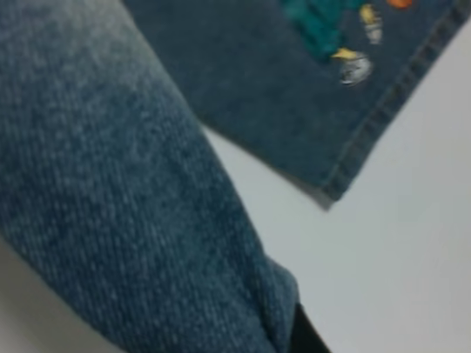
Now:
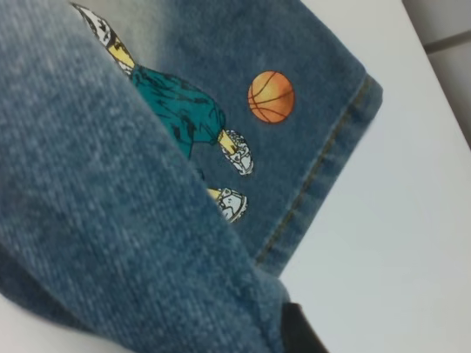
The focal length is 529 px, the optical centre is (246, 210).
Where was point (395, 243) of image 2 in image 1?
[458, 131]
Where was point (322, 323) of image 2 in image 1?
[400, 182]
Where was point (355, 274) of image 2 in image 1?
[428, 149]
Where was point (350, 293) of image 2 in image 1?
[422, 163]
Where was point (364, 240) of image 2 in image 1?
[439, 123]
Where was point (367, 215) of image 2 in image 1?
[445, 103]
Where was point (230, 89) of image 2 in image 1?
out of view
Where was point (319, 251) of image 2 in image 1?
[409, 123]
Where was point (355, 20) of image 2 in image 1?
out of view
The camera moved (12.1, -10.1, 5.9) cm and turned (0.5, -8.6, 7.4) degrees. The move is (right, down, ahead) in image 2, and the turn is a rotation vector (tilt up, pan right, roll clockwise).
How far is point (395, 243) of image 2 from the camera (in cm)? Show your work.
Match in image 1: (458, 131)
Lens distortion: small
With the camera's turn undone = (458, 131) rotated by (-0.5, 8.6, -7.4) degrees = (543, 96)
Shift in x = 543 - 395 = 148 px
Pixels from centre = 543 - 246 = 297 px
Depth = (focal length * move right - pixels from centre * move ahead) / shift = (529 * 12.1 - 297 * 5.9) / 148 = (6400.9 - 1752.3) / 148 = 4648.6 / 148 = 31.4 cm
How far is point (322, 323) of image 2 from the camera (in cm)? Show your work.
Match in image 1: (400, 182)
Lens distortion: small
With the camera's turn undone = (400, 182) rotated by (-0.5, 8.6, -7.4) degrees = (485, 159)
Shift in y = 159 - 323 = -164 px
Pixels from centre = 159 - 210 = -51 px
Depth = (focal length * move down - pixels from centre * move ahead) / shift = (529 * (-10.1) - (-51) * 5.9) / (-164) = (-5342.9 - (-300.9)) / (-164) = -5042 / (-164) = 30.7 cm
